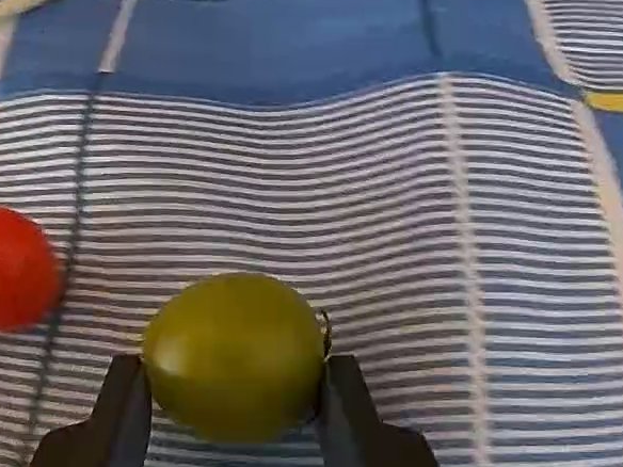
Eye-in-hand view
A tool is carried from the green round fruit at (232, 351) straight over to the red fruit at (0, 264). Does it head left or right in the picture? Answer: left
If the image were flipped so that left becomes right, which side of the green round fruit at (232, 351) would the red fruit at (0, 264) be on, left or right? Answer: right
